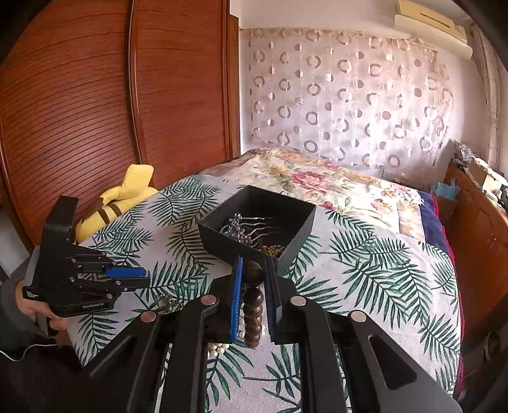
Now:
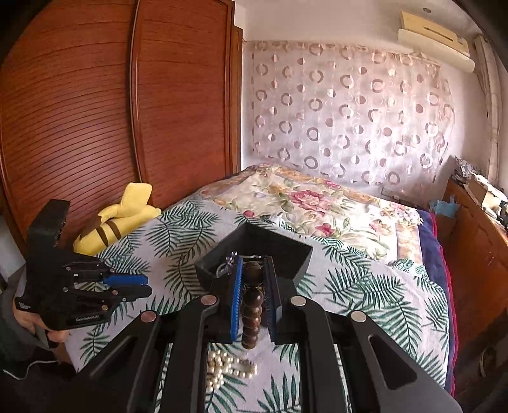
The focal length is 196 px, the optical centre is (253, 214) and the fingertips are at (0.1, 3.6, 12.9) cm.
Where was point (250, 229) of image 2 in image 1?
[253, 192]
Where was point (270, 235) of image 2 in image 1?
[272, 197]
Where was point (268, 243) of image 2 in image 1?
[270, 207]
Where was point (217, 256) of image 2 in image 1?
[220, 219]
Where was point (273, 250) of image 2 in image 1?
[276, 213]
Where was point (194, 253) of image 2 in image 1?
[197, 219]
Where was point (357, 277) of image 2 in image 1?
[362, 239]
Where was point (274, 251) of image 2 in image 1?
[277, 213]
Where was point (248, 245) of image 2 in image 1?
[251, 209]
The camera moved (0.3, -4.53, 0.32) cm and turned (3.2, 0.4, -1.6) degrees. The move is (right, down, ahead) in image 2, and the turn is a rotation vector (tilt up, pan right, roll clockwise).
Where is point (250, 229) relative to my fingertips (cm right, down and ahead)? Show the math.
Same point in image 1: (253, 192)
Lens distortion: small
With the camera's turn undone = (253, 192) rotated by (-3.2, -0.4, 1.6) degrees = (252, 203)
Shift in y = 203 - 229 = -26 px
Pixels from centre = 203 - 214 = -11 px
Depth = (focal length * move down - pixels from centre * move ahead) / shift = (196 * (-4.53) - (-11) * 0.32) / (-26) = (-887.88 - (-3.52)) / (-26) = -884.36 / (-26) = 34.0 cm
Right of the camera = (x - centre x) * depth / focal length = (250 - 253) * 34.0 / 196 = -0.5 cm
Down from the camera = (y - centre y) * depth / focal length = (229 - 214) * 34.0 / 196 = 2.6 cm
Offset = (right, down, depth) - fingertips = (-0.5, 2.6, 34.0) - (0.1, 3.6, 12.9) = (-0.6, -1.0, 21.1) cm
Would the fingertips close on that exact spot? no
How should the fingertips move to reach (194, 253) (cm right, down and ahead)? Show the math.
Same point in image 1: (197, 219)
Lens distortion: small
With the camera's turn undone = (197, 219) rotated by (-3.2, -0.4, 1.6) degrees = (195, 228)
Shift in y = 228 - 253 = -25 px
Pixels from centre = 228 - 214 = 14 px
Depth = (focal length * move down - pixels from centre * move ahead) / shift = (196 * (-4.53) - 14 * 0.32) / (-25) = (-887.88 - 4.48) / (-25) = -892.36 / (-25) = 35.7 cm
Right of the camera: about -11.2 cm
Down from the camera: about 7.4 cm
Offset = (right, down, depth) - fingertips = (-11.2, 7.4, 35.7) - (0.1, 3.6, 12.9) = (-11.3, 3.8, 22.8) cm
Would the fingertips close on that exact spot? no
